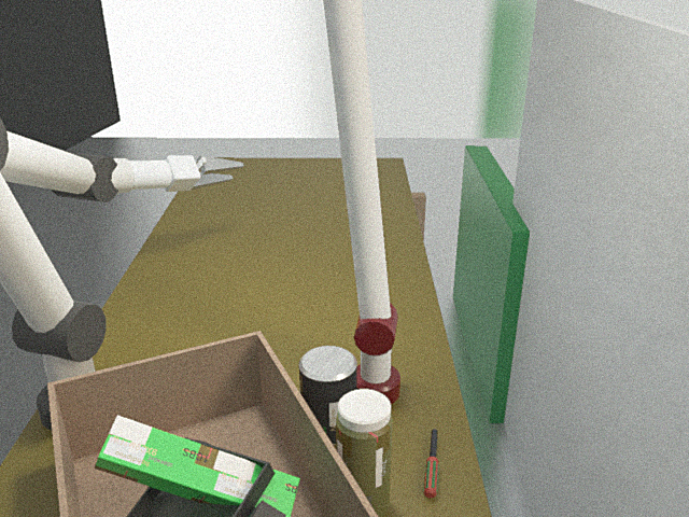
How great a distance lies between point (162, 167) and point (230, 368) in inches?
17.53

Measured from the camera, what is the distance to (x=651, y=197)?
1.074m

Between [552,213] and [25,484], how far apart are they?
1.269 m

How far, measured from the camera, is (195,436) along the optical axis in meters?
0.862

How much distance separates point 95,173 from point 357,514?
693 mm

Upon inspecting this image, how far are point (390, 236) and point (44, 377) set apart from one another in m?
1.578

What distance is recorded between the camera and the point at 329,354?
840mm

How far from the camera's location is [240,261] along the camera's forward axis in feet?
4.337

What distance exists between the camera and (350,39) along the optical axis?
0.706 meters

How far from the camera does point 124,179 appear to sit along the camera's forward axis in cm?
109.7

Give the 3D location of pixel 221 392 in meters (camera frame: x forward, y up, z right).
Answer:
(0.881, -0.180, -0.166)

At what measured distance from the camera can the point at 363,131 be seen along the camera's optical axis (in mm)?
752

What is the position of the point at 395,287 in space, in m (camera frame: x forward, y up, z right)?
(1.223, -0.054, 0.097)

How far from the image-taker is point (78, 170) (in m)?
0.962

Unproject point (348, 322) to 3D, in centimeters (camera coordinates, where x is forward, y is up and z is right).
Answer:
(111.3, -11.0, 0.7)

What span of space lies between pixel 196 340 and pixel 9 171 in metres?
0.414

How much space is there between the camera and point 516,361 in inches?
77.05

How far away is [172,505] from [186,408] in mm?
207
